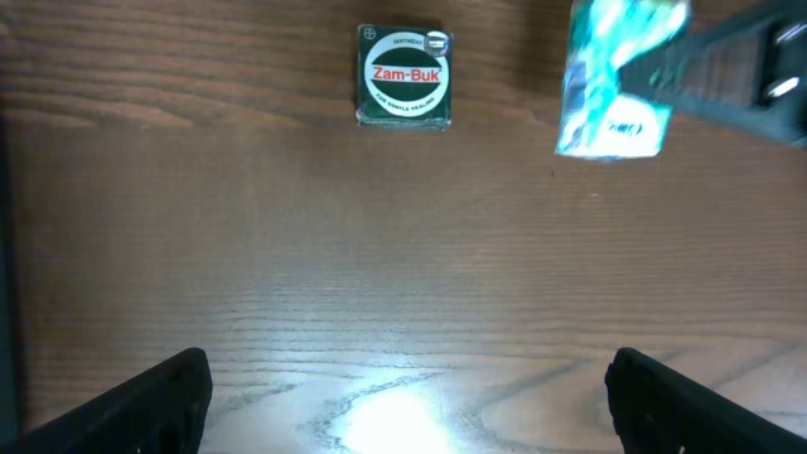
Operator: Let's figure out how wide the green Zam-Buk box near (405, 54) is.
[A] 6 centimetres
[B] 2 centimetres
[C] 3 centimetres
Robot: A
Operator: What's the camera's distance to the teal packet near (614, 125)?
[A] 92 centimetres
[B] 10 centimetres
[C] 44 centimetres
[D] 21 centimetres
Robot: D
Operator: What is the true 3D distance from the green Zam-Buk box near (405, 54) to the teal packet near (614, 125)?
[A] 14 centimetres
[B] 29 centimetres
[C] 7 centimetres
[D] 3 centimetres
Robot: A
